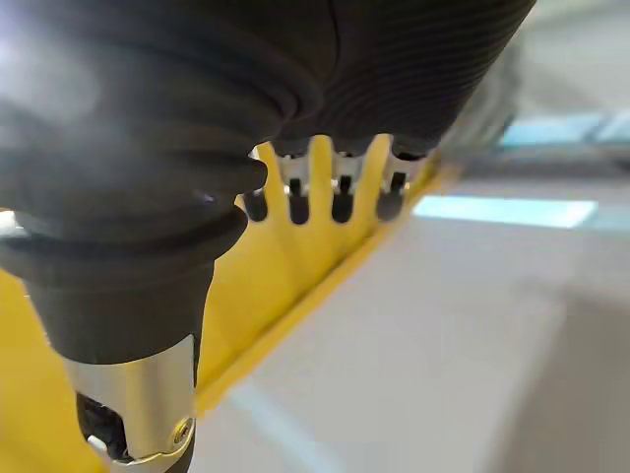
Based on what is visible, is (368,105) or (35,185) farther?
(368,105)

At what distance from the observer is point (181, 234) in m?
0.06

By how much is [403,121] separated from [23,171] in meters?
0.08

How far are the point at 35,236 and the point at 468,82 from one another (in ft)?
0.30

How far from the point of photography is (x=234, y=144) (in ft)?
0.20

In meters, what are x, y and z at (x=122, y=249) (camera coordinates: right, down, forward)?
(-0.037, 0.000, 0.057)

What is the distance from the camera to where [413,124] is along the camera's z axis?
81mm

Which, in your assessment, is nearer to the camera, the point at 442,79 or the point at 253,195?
the point at 442,79

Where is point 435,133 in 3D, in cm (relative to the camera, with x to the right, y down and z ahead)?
(3.4, -3.2, 8.3)

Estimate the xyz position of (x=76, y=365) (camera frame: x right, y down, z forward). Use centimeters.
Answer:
(-5.5, 2.7, 6.8)

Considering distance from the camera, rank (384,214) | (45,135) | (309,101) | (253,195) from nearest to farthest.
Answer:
(45,135), (309,101), (384,214), (253,195)

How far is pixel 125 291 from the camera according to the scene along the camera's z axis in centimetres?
6.0

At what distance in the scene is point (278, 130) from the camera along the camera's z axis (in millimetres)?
69

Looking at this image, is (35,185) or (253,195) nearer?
(35,185)

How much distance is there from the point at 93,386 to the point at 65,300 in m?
0.03

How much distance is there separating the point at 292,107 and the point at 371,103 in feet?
0.07

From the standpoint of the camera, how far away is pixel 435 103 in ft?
0.24

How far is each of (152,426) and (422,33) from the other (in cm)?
11.3

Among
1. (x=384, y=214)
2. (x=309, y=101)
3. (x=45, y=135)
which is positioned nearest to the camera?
(x=45, y=135)

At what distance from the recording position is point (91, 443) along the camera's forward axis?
8.9cm

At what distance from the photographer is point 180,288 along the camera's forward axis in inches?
2.66

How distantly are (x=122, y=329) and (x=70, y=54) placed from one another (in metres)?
0.05

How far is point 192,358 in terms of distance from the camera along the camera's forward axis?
0.08 meters
